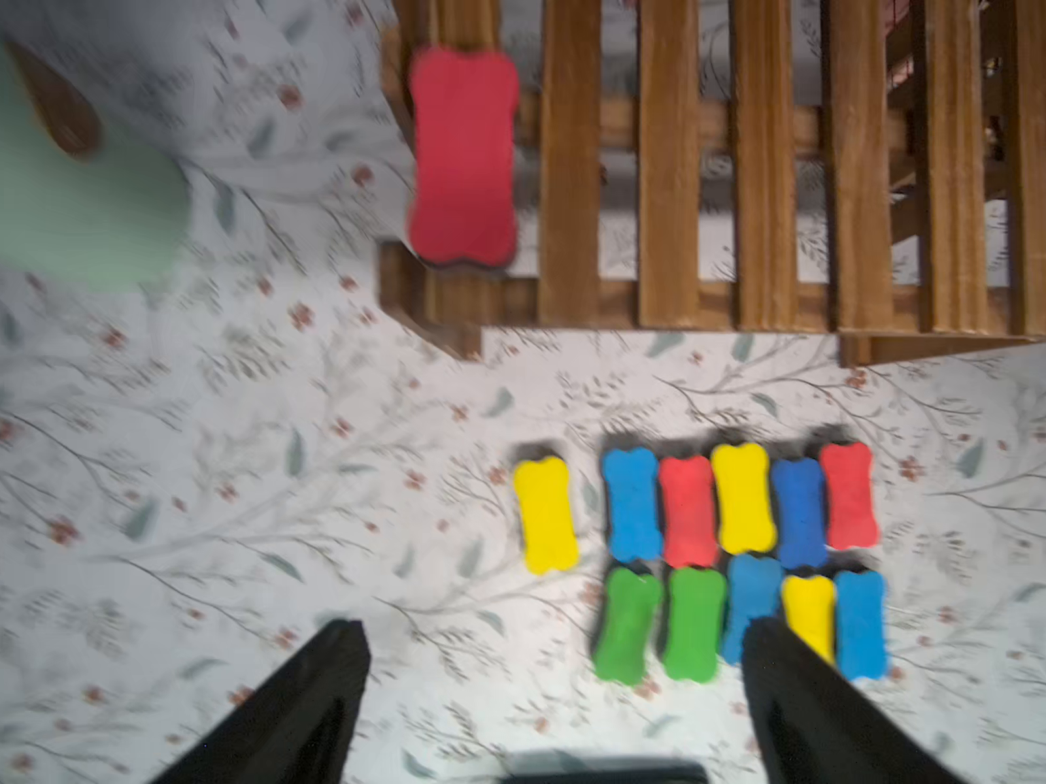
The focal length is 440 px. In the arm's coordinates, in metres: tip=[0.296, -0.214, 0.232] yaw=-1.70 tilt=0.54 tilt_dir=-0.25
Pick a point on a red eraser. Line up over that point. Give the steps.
Red eraser: pixel (463, 221)
Where the gripper would land: (526, 492)
Offset right in the image ≈ -0.025 m
Offset up in the image ≈ 0.108 m
Image right, in the arm's axes = (cos(yaw), sin(yaw)) = (cos(-1.70), sin(-1.70)) = (-0.129, -0.992)
Image up, in the arm's axes = (-sin(yaw), cos(yaw)) = (0.992, -0.129)
Move = offset right × image right + offset up × image up = -0.025 × (-0.129, -0.992) + 0.108 × (0.992, -0.129) = (0.110, 0.011) m
Target = tip + move = (0.296, -0.214) + (0.110, 0.011) = (0.406, -0.203) m
Distance to move = √(0.110² + 0.011²) = 0.111 m
Lined up before moving (within 0.02 m)? 0.111 ≥ 0.02, so no
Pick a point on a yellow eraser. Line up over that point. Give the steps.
Yellow eraser: pixel (541, 480)
Where the gripper would land: (526, 492)
Offset right in the image ≈ 0.010 m
Offset up in the image ≈ 0.007 m
Image right, in the arm's axes = (cos(yaw), sin(yaw)) = (cos(-1.70), sin(-1.70)) = (-0.129, -0.992)
Image up, in the arm's axes = (-sin(yaw), cos(yaw)) = (0.992, -0.129)
Move = offset right × image right + offset up × image up = 0.010 × (-0.129, -0.992) + 0.007 × (0.992, -0.129) = (0.006, -0.011) m
Target = tip + move = (0.296, -0.214) + (0.006, -0.011) = (0.302, -0.225) m
Distance to move = √(0.006² + (-0.011)²) = 0.013 m
Lined up before moving (within 0.02 m)? 0.013 < 0.02, so yes
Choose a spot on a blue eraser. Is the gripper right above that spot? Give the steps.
Blue eraser: pixel (628, 469)
Where the gripper would land: (526, 492)
Offset right in the image ≈ 0.070 m
Offset up in the image ≈ 0.013 m
Image right, in the arm's axes = (cos(yaw), sin(yaw)) = (cos(-1.70), sin(-1.70)) = (-0.129, -0.992)
Image up, in the arm's axes = (-sin(yaw), cos(yaw)) = (0.992, -0.129)
Move = offset right × image right + offset up × image up = 0.070 × (-0.129, -0.992) + 0.013 × (0.992, -0.129) = (0.004, -0.071) m
Target = tip + move = (0.296, -0.214) + (0.004, -0.071) = (0.300, -0.285) m
Distance to move = √(0.004² + (-0.071)²) = 0.071 m
Lined up (within 0.02 m)? 0.071 ≥ 0.02, so no
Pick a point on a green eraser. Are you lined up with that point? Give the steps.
Green eraser: pixel (633, 592)
Where the gripper would land: (526, 492)
Offset right in the image ≈ 0.072 m
Offset up in the image ≈ -0.063 m
Image right, in the arm's axes = (cos(yaw), sin(yaw)) = (cos(-1.70), sin(-1.70)) = (-0.129, -0.992)
Image up, in the arm's axes = (-sin(yaw), cos(yaw)) = (0.992, -0.129)
Move = offset right × image right + offset up × image up = 0.072 × (-0.129, -0.992) + (-0.063) × (0.992, -0.129) = (-0.072, -0.063) m
Target = tip + move = (0.296, -0.214) + (-0.072, -0.063) = (0.224, -0.277) m
Distance to move = √((-0.072)² + (-0.063)²) = 0.096 m
Lined up (within 0.02 m)? 0.096 ≥ 0.02, so no
